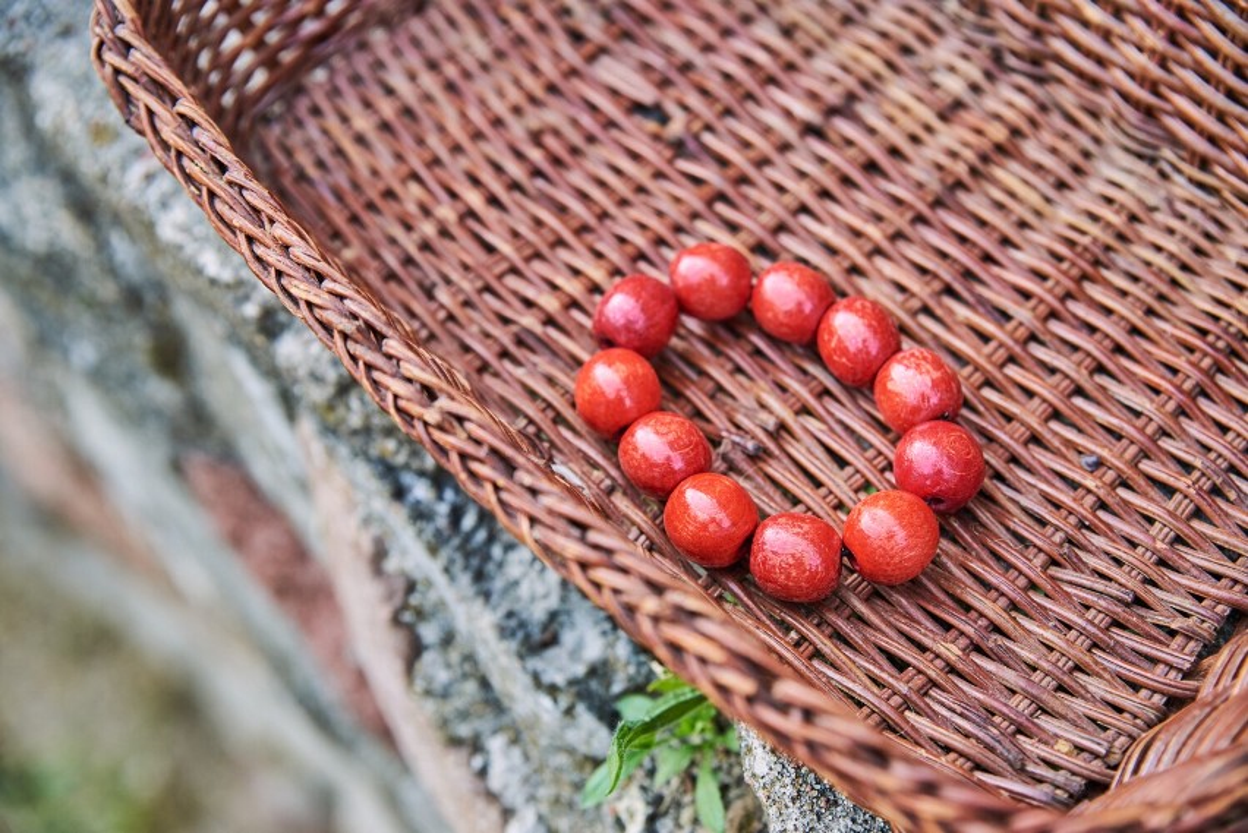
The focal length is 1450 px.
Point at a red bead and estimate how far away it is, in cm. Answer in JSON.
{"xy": [711, 518], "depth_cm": 25.3}
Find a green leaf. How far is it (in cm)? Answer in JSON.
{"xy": [649, 729], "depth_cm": 28.2}
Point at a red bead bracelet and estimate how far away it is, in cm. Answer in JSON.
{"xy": [719, 498], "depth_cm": 25.4}
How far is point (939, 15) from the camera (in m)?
0.325
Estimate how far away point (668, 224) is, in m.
0.302
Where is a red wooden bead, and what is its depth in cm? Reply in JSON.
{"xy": [891, 536], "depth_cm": 25.1}
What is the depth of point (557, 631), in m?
0.305
